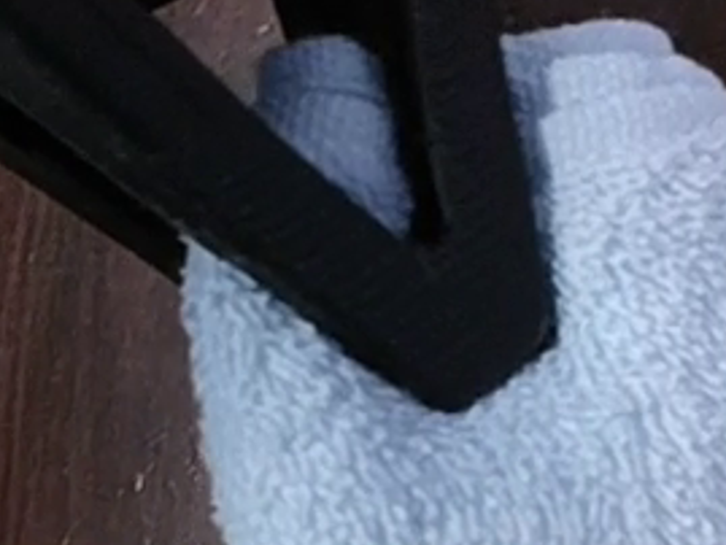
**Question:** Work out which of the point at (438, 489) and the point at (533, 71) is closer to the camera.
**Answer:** point at (438, 489)

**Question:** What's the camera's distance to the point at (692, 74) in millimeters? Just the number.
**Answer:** 95

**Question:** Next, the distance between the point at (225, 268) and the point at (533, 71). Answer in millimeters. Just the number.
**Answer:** 39

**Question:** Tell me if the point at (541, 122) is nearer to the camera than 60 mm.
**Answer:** no

